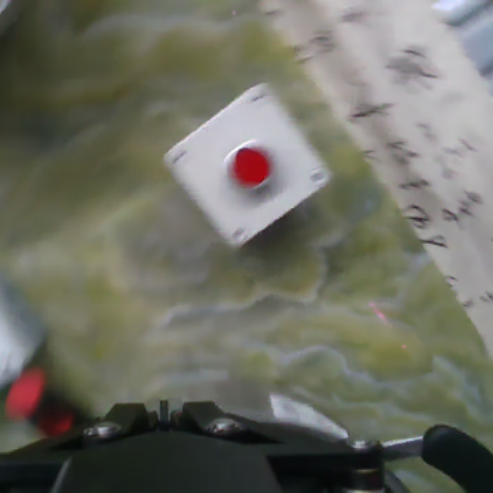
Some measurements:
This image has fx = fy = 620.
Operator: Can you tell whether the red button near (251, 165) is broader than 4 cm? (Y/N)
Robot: N.
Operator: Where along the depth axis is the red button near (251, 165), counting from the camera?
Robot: About 36.2 cm.
